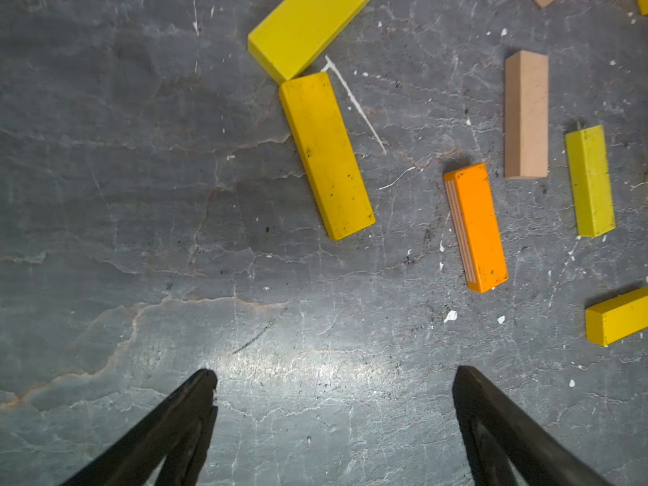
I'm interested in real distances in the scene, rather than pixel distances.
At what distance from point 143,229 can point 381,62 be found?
0.579 ft

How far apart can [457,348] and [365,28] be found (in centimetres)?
22.7

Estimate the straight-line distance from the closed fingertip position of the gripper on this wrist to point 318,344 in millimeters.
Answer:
85

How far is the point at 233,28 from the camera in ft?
0.510

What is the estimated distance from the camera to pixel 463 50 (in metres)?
0.194

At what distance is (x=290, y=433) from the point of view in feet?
0.589

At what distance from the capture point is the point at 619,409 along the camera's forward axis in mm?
272

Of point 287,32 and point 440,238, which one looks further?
point 440,238

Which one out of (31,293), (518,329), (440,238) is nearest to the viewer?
(31,293)

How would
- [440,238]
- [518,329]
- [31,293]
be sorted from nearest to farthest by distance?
1. [31,293]
2. [440,238]
3. [518,329]

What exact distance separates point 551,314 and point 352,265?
0.650 ft

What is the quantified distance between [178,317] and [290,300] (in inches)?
2.49

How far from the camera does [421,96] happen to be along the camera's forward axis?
0.616 feet

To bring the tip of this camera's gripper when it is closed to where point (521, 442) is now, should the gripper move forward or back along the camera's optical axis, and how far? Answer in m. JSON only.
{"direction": "back", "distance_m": 0.036}

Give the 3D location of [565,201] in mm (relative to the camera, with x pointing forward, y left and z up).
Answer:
(234, -218, 35)

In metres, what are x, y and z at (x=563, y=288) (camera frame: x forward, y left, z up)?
(0.239, -0.218, -0.038)

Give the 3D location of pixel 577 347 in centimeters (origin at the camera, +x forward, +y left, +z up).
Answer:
(25.0, -24.0, -9.2)

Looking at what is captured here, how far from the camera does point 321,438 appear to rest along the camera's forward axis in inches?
7.30

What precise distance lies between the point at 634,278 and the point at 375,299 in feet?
0.970

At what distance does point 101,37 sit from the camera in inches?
5.49

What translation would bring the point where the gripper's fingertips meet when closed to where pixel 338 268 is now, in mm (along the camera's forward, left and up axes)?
(84, -6, 31)

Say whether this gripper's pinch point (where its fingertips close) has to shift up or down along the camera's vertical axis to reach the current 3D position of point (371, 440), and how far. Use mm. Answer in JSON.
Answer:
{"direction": "down", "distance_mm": 84}

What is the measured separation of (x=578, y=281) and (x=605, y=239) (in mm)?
52

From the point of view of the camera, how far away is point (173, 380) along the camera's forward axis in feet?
0.524

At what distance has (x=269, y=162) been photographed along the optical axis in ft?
0.543

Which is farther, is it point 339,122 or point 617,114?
point 617,114

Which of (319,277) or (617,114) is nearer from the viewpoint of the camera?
(319,277)
